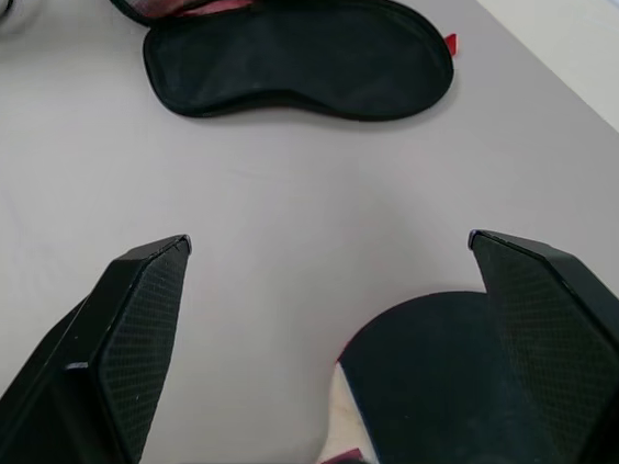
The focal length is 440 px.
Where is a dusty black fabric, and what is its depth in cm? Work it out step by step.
Pixel: (356, 56)
Edges: (144, 51), (451, 59)
Span in the image = sqrt((451 - 144)**2 + (59 - 51)**2) = 307 px
Real span ~ 26.9 cm
Depth = focal length * real span / span in the image = 440 * 26.9 / 307 = 38.6 cm
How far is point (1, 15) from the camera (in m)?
0.349
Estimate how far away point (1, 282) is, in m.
0.242
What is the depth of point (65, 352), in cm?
6.0
